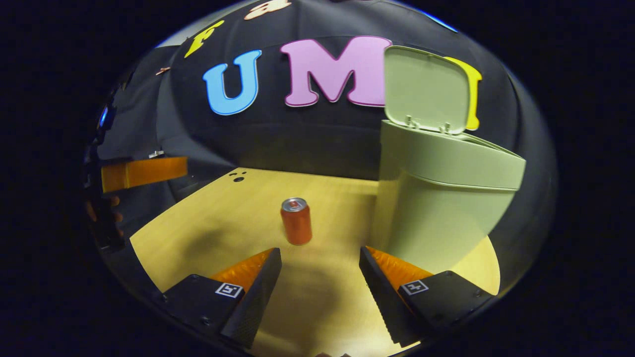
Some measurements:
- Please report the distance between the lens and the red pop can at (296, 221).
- Its depth is about 12.8 inches.
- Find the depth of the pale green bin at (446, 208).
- It's roughly 4.9 inches from the lens.
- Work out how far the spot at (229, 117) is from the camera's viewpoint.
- Estimated at 22.0 inches.
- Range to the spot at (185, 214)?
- Its depth is about 17.4 inches.
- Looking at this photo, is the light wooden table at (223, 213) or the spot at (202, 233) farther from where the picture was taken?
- That would be the light wooden table at (223, 213).
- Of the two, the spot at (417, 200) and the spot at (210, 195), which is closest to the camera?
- That would be the spot at (417, 200).
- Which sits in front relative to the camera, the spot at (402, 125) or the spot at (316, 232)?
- The spot at (402, 125), it seems.
